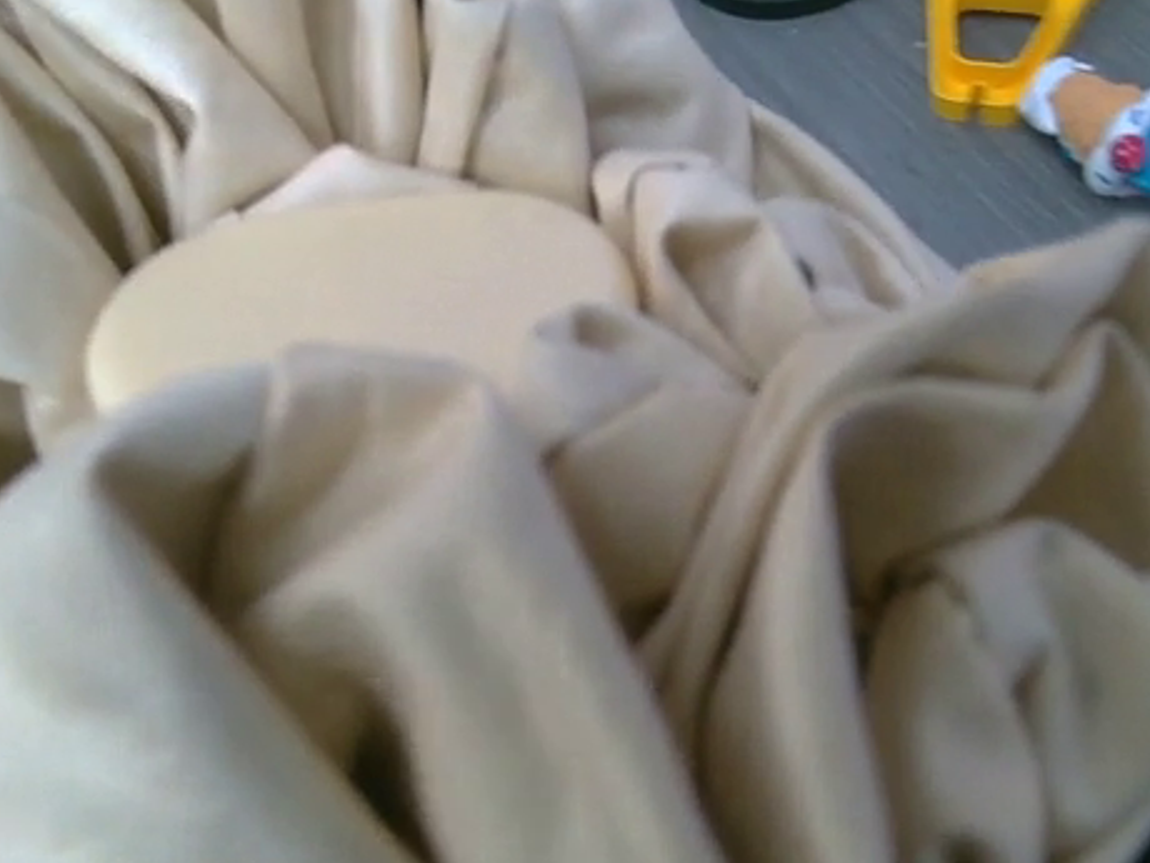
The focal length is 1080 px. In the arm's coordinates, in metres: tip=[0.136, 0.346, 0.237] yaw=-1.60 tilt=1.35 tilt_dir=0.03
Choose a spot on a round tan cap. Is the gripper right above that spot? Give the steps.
Round tan cap: at (358, 288)
Where the gripper would land: (758, 794)
Offset right in the picture ≈ 0.006 m (measured parallel to the ground, though from here the point appears left of the landing spot)
Offset up in the picture ≈ -0.006 m (measured parallel to the ground, though from here the point appears above the landing spot)
Picture right, in the arm's axes = (cos(yaw), sin(yaw)) = (cos(-1.60), sin(-1.60)) = (-0.029, -1.000)
Picture up, in the arm's axes = (-sin(yaw), cos(yaw)) = (1.000, -0.029)
Move = offset right × picture right + offset up × picture up = 0.006 × (-0.029, -1.000) + (-0.006) × (1.000, -0.029) = (-0.006, -0.006) m
Goal = tip + move = (0.136, 0.346) + (-0.006, -0.006) = (0.130, 0.340) m
Distance to move = √((-0.006)² + (-0.006)²) = 0.008 m
Lined up (within 0.02 m)? 0.008 < 0.02, so yes
